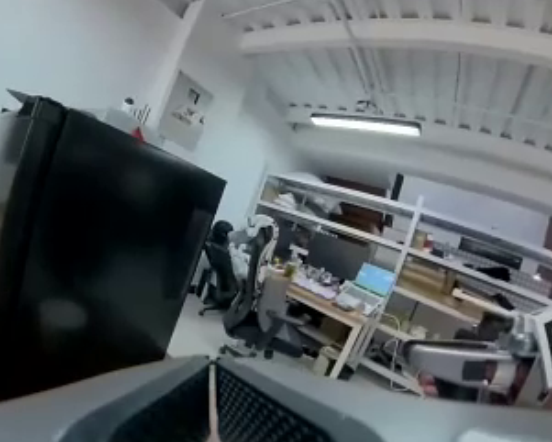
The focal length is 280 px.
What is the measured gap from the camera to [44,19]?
113.2 centimetres

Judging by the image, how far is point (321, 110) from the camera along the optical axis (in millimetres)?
3743

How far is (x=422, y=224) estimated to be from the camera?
3.17 meters

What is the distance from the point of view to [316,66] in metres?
2.77

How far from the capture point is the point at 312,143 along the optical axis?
418.8 centimetres

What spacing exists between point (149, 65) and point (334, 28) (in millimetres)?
1515

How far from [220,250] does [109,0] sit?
2.28 metres

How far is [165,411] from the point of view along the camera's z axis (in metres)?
0.07

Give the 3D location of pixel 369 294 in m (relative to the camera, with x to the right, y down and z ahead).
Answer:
(0.786, 0.597, 2.297)

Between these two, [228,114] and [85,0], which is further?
[228,114]

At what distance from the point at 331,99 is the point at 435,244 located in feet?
6.78

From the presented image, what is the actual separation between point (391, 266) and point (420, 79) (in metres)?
2.74

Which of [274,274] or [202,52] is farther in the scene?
[202,52]

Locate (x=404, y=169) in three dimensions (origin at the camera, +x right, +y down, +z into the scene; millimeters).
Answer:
(1769, -692, 3793)

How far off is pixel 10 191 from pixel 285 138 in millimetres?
3990

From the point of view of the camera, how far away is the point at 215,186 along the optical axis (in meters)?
0.52

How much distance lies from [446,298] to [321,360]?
141.5 centimetres

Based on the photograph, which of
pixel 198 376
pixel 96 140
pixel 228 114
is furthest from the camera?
pixel 228 114

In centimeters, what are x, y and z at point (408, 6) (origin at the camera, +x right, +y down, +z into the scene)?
(99.7, -146.9, 166.6)

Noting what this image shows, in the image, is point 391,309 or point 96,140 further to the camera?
point 391,309

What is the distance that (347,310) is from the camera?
6.959 feet

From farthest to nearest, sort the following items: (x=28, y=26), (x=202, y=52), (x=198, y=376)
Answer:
1. (x=202, y=52)
2. (x=28, y=26)
3. (x=198, y=376)

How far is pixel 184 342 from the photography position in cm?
205.6
